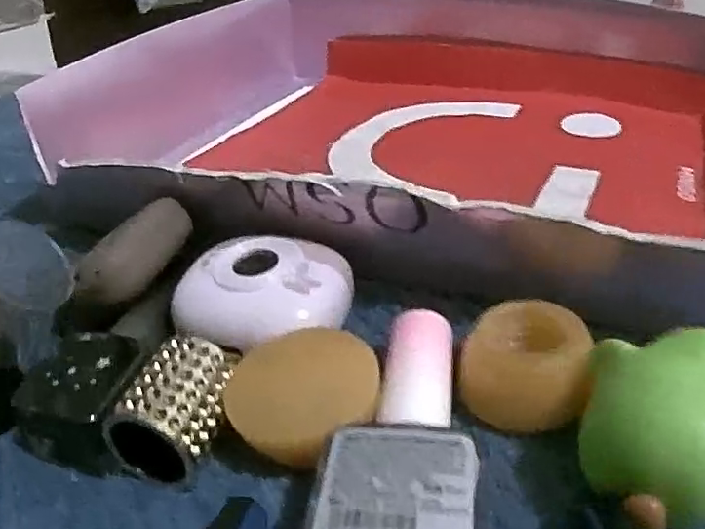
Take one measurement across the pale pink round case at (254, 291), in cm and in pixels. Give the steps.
Real size ≈ 5.3 cm
Opposite edges: (170, 312), (349, 268)
Apparent size = √((349 − 170)² + (312 − 268)²) = 184 px
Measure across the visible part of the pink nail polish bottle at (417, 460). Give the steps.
Real size ≈ 3.0 cm
Opposite edges: (320, 466), (479, 457)
Apparent size = √((479 − 320)² + (466 − 457)²) = 159 px
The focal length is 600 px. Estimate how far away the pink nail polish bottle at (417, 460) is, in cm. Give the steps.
Depth = focal length × real size / apparent size = 600 × 3.0 / 159 = 11.3 cm
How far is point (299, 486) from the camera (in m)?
0.133
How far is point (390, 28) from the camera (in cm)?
34.1
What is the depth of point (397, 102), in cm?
32.6
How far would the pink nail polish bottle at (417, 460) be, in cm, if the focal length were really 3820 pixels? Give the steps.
Depth = focal length × real size / apparent size = 3820 × 3.0 / 159 = 72.1 cm
